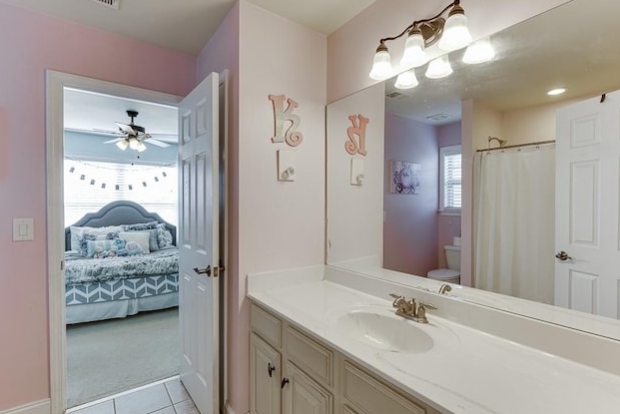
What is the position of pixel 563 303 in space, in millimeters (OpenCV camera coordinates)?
(917, 350, 1104)

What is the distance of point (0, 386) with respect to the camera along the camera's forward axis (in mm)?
1800

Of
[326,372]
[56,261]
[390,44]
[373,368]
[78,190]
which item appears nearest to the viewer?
[373,368]

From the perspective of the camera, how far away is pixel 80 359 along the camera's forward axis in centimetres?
262

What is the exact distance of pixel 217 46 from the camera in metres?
1.99

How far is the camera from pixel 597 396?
0.80 metres

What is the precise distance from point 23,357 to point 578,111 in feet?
9.87

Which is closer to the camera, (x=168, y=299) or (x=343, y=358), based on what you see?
(x=343, y=358)

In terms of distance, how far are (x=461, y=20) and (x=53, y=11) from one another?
7.28 feet

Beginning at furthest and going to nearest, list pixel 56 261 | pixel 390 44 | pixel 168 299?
pixel 168 299 → pixel 56 261 → pixel 390 44

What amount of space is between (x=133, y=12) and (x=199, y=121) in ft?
2.28

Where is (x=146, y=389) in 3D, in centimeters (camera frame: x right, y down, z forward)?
(-115, 129, 219)

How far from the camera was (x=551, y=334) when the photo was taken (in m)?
1.04

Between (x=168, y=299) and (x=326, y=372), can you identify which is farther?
(x=168, y=299)

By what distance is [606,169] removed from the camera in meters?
0.99

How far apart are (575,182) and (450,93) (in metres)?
0.65

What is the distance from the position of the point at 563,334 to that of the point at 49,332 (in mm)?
2619

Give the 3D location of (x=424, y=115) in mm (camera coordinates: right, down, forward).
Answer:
(595, -475, 1590)

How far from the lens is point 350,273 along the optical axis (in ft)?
6.08

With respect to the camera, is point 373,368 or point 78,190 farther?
point 78,190

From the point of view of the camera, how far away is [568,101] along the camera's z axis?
1.08m

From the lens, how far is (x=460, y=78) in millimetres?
1401

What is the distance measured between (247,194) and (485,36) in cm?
133
